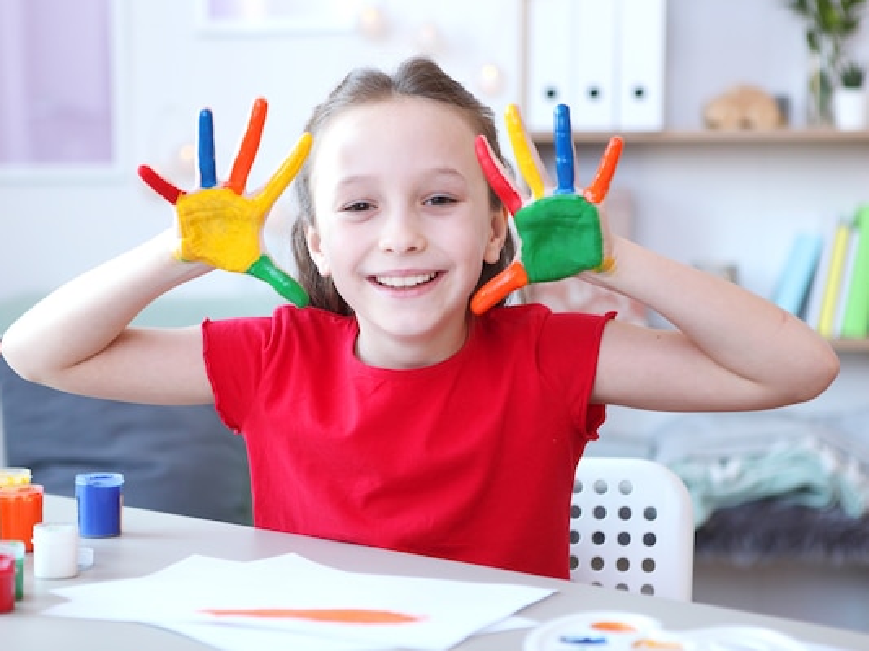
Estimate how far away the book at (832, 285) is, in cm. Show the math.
Edge pixels: (844, 220), (823, 336)
Actual size ≈ 24.2 cm
Size in the image = √((844 − 823)² + (336 − 220)²) = 118 px
Focal length ≈ 1320 px
Depth = focal length × actual size ÷ size in the image = 1320 × 24.2 ÷ 118 = 270.7 cm
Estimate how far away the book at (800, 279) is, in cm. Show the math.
Edge pixels: (810, 232), (784, 309)
Actual size ≈ 17.0 cm
Size in the image = √((810 − 784)² + (309 − 232)²) = 81 px
Depth = focal length × actual size ÷ size in the image = 1320 × 17.0 ÷ 81 = 277.0 cm
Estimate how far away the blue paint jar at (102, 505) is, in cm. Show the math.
Edge pixels: (99, 472), (99, 538)
Actual size ≈ 5.5 cm
Size in the image = 538 − 472 = 66 px
Depth = focal length × actual size ÷ size in the image = 1320 × 5.5 ÷ 66 = 110.0 cm
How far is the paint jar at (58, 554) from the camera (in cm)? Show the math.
Edge pixels: (55, 522), (55, 579)
Actual size ≈ 4.2 cm
Size in the image = 579 − 522 = 57 px
Depth = focal length × actual size ÷ size in the image = 1320 × 4.2 ÷ 57 = 97.3 cm
